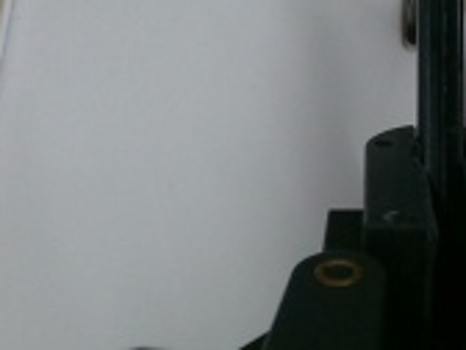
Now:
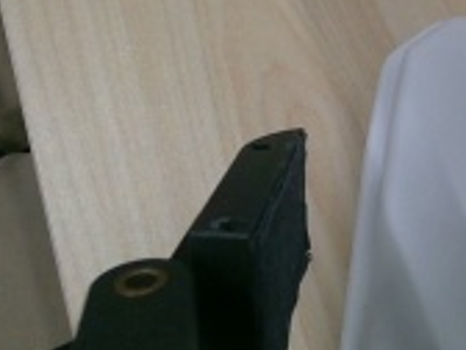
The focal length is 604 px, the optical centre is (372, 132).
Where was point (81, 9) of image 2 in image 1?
out of view
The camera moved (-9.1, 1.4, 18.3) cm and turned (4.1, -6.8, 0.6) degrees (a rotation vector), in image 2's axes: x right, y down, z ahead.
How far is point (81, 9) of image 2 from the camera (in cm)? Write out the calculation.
In image 1: out of view, so can't triangulate
Depth ~ 18.3 cm
